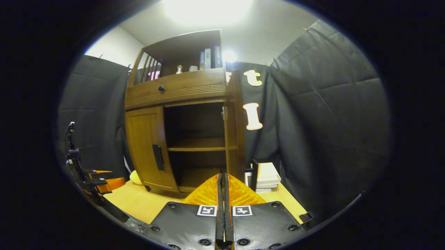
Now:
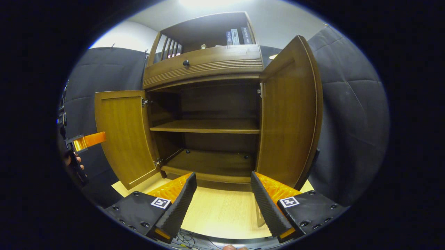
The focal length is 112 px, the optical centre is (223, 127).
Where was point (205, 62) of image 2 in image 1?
[178, 88]
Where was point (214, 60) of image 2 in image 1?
[185, 86]
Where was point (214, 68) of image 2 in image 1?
[185, 94]
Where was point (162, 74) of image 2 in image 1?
[143, 97]
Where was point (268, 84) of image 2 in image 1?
[226, 107]
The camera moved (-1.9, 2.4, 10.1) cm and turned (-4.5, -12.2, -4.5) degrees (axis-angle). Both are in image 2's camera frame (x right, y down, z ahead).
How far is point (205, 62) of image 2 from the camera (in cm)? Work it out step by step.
Match in image 1: (178, 88)
Lens distortion: too large to triangulate
Estimated depth ≈ 30.9 cm
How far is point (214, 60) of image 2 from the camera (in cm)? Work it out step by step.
Match in image 1: (185, 86)
Lens distortion: too large to triangulate
Estimated depth ≈ 30.3 cm
